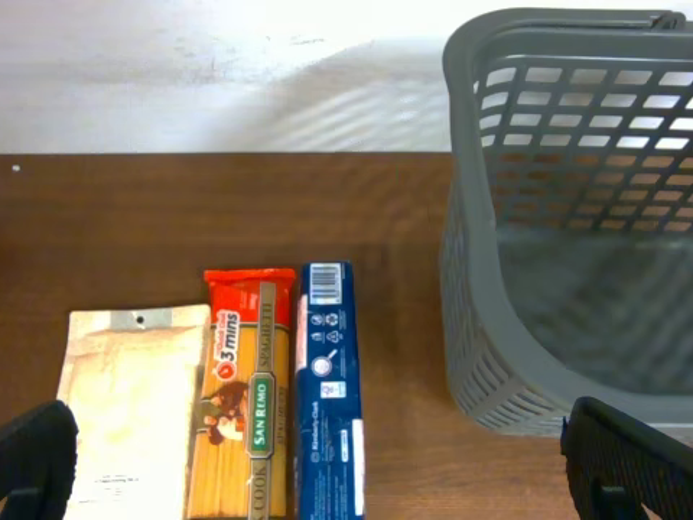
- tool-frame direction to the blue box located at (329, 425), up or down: Down.
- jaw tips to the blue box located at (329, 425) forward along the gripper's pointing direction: 22.7 cm.
